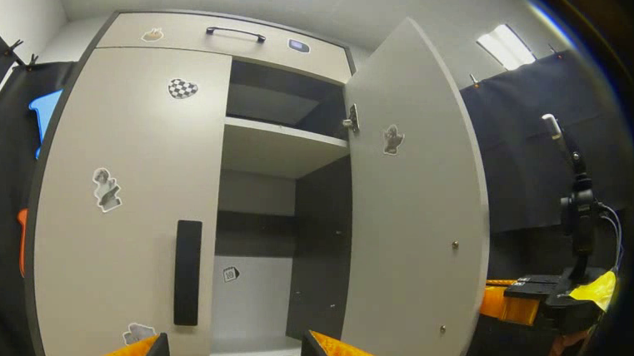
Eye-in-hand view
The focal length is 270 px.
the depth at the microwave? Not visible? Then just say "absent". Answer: absent
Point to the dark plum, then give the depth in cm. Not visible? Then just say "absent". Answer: absent
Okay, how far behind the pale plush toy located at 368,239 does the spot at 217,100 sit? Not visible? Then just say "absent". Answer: absent
